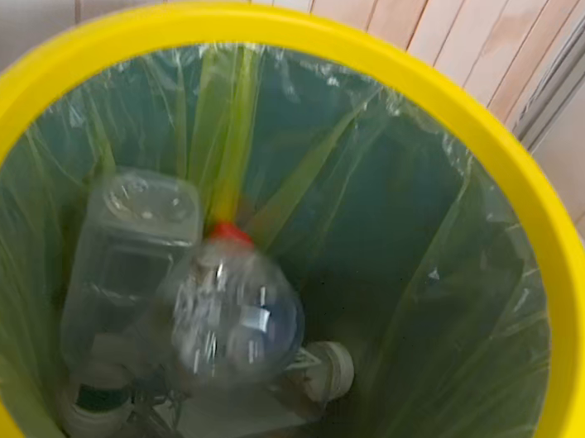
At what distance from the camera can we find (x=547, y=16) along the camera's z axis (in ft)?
2.19

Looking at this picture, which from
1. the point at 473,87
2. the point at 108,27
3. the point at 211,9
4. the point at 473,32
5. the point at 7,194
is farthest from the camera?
the point at 473,87

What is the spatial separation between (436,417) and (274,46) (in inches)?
8.41

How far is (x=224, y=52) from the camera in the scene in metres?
0.31

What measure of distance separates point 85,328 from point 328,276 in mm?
175

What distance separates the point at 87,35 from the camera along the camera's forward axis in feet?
0.86

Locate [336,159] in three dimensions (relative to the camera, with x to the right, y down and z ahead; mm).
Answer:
(29, -37, 359)

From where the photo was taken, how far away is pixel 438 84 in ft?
1.03

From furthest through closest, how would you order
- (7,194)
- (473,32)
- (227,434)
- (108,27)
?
(473,32) > (227,434) > (108,27) > (7,194)

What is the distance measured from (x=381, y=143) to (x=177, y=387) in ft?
0.60

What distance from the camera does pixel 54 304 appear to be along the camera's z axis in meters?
0.30

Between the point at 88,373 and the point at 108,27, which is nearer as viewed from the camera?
the point at 108,27

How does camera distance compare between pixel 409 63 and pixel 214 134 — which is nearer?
pixel 409 63

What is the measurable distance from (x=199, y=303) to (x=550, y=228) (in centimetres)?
18.6

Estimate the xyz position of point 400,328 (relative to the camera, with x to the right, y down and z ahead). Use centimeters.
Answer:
(7.1, 6.5, 36.8)

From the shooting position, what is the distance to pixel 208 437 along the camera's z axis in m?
0.36

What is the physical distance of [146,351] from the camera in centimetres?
32.6

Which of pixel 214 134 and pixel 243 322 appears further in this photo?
pixel 214 134

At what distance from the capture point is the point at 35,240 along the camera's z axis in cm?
26.1

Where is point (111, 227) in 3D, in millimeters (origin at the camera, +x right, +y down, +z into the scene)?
(-87, 3, 275)

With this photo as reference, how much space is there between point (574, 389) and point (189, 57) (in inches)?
9.38

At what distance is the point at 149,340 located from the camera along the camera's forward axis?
0.32 meters

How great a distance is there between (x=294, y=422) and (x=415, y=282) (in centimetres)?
12.3
